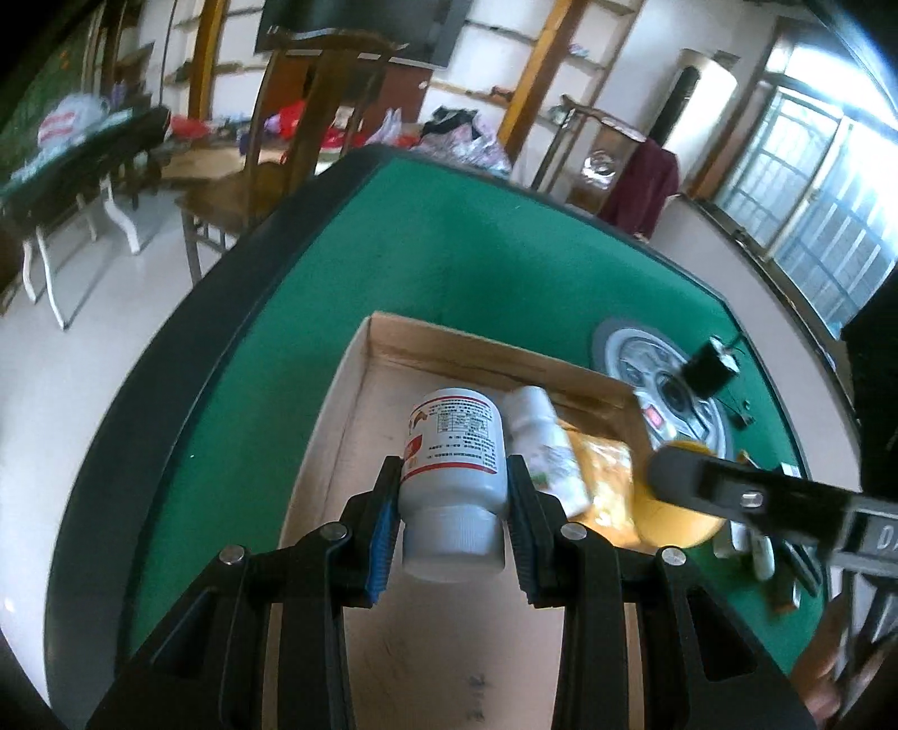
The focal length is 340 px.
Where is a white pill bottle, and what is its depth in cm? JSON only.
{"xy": [453, 492], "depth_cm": 9.5}
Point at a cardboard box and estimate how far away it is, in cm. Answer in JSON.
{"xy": [466, 655], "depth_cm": 12.5}
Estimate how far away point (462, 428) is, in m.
0.111
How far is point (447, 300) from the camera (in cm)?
27.8
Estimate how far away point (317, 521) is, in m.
0.143
